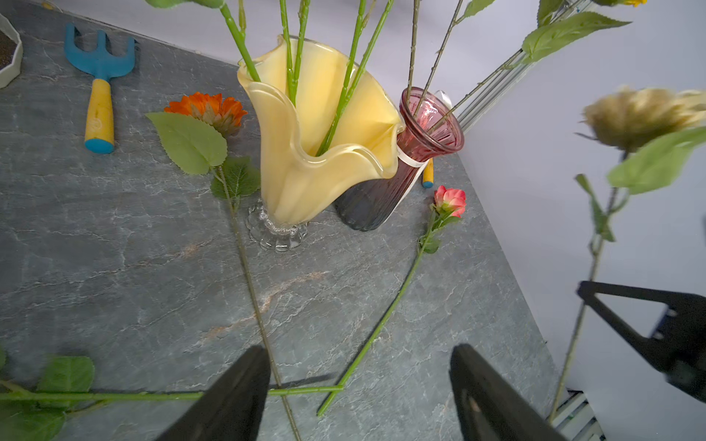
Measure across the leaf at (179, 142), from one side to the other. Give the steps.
Physical size ≈ 6.3 cm
Opposite edges: (167, 155), (201, 121)
Apparent size = √((201 − 167)² + (155 − 121)²) = 48 px
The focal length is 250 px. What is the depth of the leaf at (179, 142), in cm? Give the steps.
Depth = focal length × physical size ÷ apparent size = 250 × 6.3 ÷ 48 = 32.8 cm
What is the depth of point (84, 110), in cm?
32.4
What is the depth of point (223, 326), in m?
0.290
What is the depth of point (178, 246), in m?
0.305
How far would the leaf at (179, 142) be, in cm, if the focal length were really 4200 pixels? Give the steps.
Depth = focal length × physical size ÷ apparent size = 4200 × 6.3 ÷ 48 = 551.2 cm
